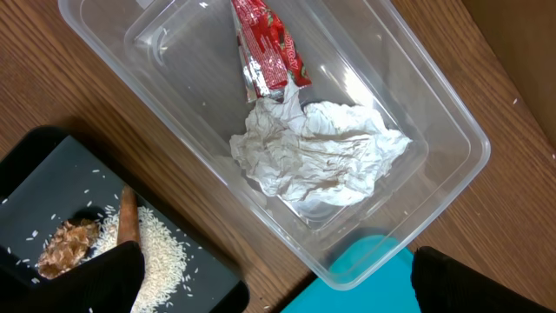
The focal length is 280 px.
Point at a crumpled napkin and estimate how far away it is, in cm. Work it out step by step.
Pixel: (321, 161)
Edge pixels: (255, 103), (373, 192)
Apparent size = sqrt((373 - 255)^2 + (192 - 103)^2) = 148 px
Actual size: about 15.6 cm
Distance from the camera = focal length * actual size / apparent size = 280 * 15.6 / 148 = 29.5 cm
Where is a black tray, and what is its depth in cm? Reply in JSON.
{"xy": [52, 174], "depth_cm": 29.2}
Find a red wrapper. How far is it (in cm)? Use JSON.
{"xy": [269, 48], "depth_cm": 26.9}
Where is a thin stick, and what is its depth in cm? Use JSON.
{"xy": [129, 221], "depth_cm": 29.1}
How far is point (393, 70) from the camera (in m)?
0.32
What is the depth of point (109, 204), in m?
0.30
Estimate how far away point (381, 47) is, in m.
0.32
